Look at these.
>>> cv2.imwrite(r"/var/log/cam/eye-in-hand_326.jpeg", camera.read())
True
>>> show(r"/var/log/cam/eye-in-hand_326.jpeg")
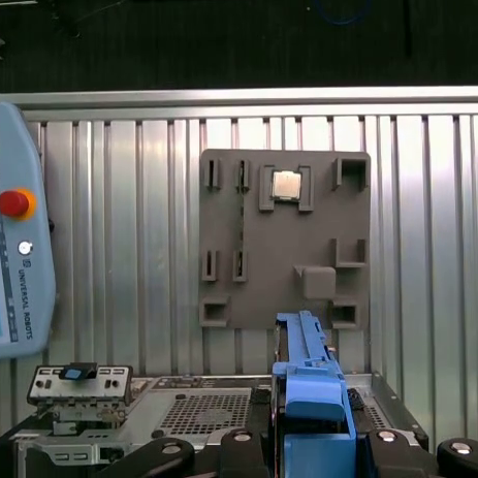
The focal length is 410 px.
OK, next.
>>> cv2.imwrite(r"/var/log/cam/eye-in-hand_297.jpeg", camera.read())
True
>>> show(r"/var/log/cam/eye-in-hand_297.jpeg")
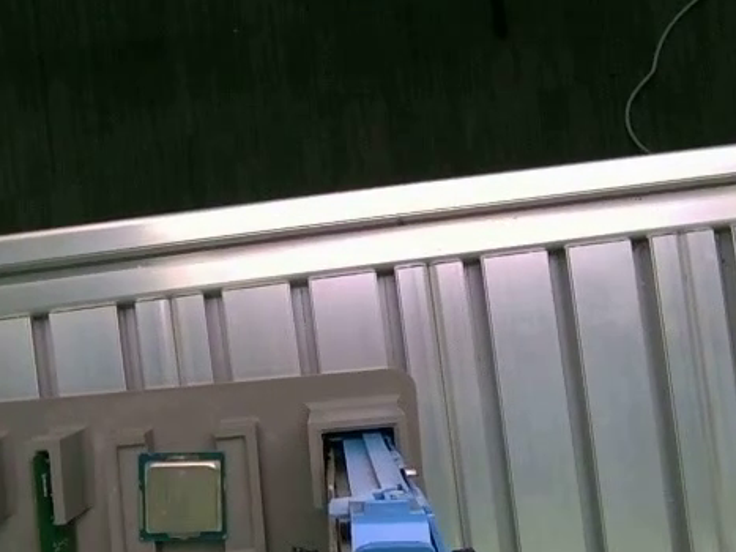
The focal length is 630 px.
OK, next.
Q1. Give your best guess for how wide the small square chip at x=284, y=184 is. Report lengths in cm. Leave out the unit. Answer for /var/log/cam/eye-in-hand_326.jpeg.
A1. 3.4

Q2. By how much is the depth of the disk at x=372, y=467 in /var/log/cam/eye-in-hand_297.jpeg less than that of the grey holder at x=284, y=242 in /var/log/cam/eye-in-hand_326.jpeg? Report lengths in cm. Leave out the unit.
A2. 29.9

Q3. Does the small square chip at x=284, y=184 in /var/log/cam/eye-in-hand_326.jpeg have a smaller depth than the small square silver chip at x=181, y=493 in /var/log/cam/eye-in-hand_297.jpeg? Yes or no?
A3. no

